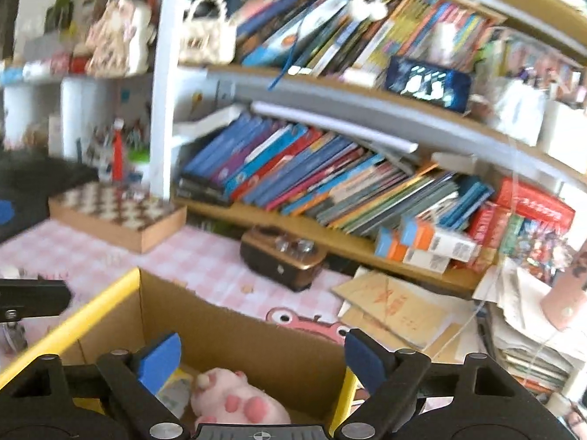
Input: Turned upside down by a half turn, would the image show the chessboard at pixel (116, 211) in its right half?
Output: Yes.
Input: If a banner gradually covered the image from the bottom up, which of the pink plush toy or the brown radio would be hidden first?
Output: The pink plush toy.
Input: Considering only the pink plush toy and the brown radio, is the pink plush toy in the background or the foreground?
Output: The foreground.
